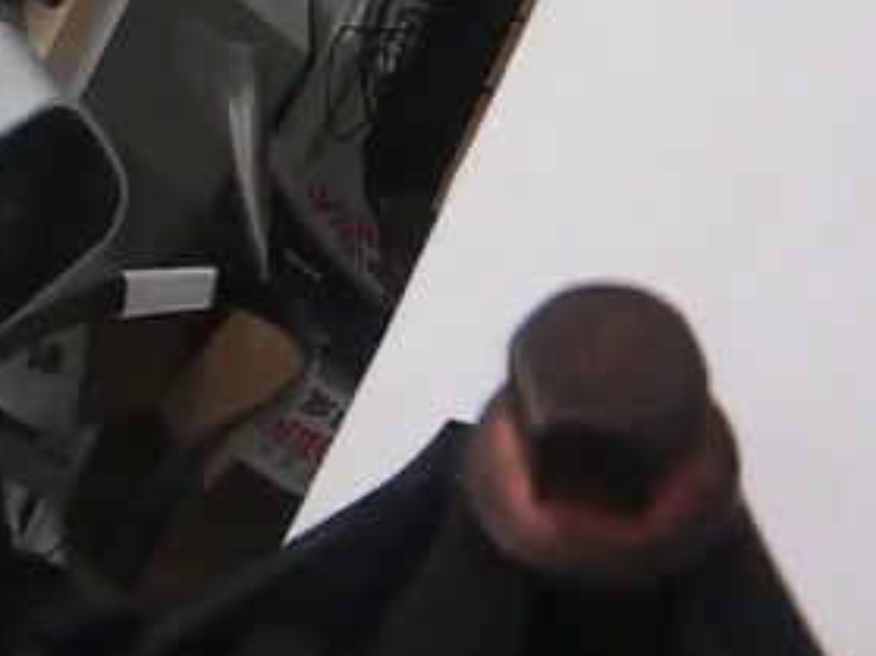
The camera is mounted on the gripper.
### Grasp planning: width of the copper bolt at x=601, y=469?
0.016 metres.

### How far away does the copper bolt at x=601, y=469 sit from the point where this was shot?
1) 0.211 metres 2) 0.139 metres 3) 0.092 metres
3

